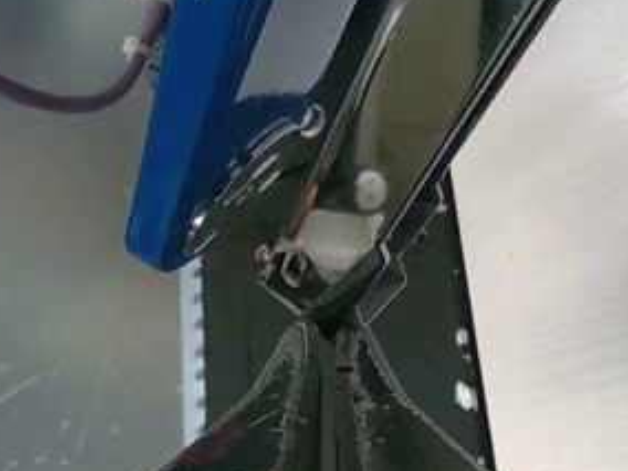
Along the camera's viewing axis, the surface at (x=113, y=91) is 15.1 inches out.
From the camera's viewpoint, the farther of the surface at (x=593, y=447) and the surface at (x=363, y=228) is the surface at (x=593, y=447).
Taking depth into account, the surface at (x=593, y=447) and the surface at (x=113, y=91) are 9.9 inches apart.
The surface at (x=82, y=3) appears at a camera distance of 18.7 inches.
The distance between the lens and the surface at (x=299, y=239) is 5.5 inches.
The surface at (x=21, y=226) lies at roughly 17.9 inches from the camera.
